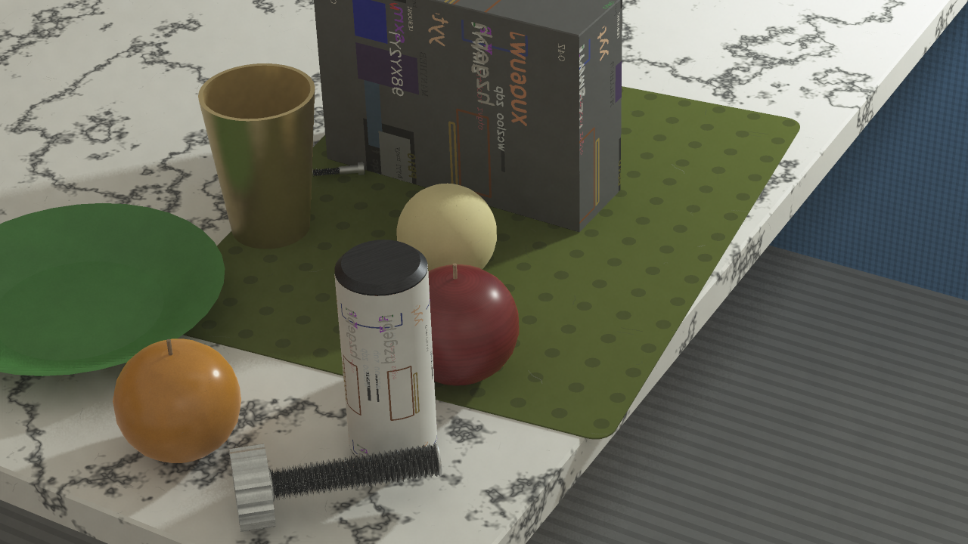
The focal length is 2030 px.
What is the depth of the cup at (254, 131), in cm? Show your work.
Physical span: about 12.6 cm
Edge pixels: (251, 247), (257, 63)
Span in the image = sqrt((257 - 251)^2 + (247 - 63)^2) = 184 px
Depth = focal length * physical span / span in the image = 2030 * 12.6 / 184 = 139.0 cm
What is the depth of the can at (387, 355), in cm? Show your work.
Physical span: about 12.5 cm
Edge pixels: (378, 240), (396, 449)
Span in the image = sqrt((396 - 378)^2 + (449 - 240)^2) = 210 px
Depth = focal length * physical span / span in the image = 2030 * 12.5 / 210 = 120.8 cm
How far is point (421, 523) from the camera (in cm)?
116.5
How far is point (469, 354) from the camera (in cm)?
122.8
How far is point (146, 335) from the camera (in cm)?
131.2
